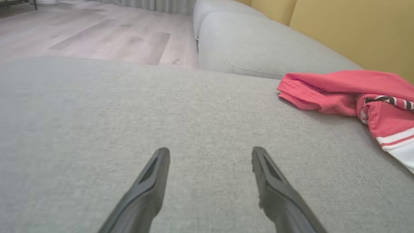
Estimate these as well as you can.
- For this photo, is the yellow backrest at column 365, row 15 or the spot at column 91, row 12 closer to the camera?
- the yellow backrest at column 365, row 15
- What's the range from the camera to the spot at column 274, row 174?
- 8.5 cm
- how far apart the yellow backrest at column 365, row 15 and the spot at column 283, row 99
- 85.2 cm
